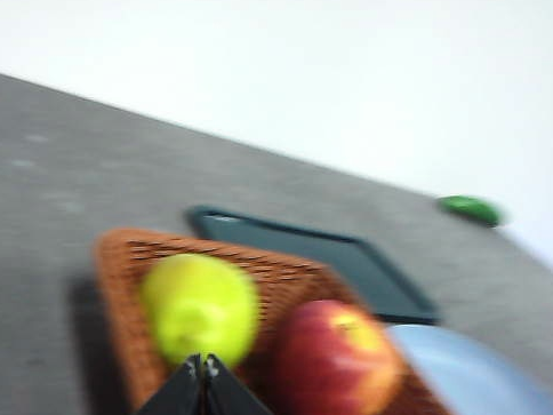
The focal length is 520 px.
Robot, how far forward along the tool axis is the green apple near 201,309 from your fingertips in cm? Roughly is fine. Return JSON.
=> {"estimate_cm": 13}
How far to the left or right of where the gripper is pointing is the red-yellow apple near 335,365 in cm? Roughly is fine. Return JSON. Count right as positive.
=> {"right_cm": 7}
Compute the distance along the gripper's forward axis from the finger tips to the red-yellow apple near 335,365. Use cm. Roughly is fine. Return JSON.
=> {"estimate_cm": 13}
